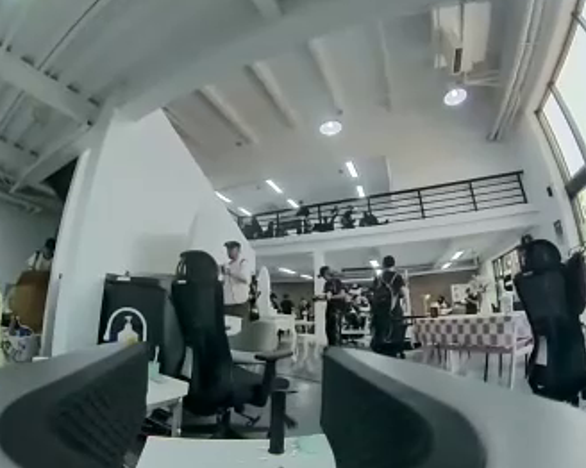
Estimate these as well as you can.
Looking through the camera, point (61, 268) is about 1.85 m away.
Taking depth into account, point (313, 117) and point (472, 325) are 6.07 m apart.
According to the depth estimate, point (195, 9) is 1.24 m from the camera.
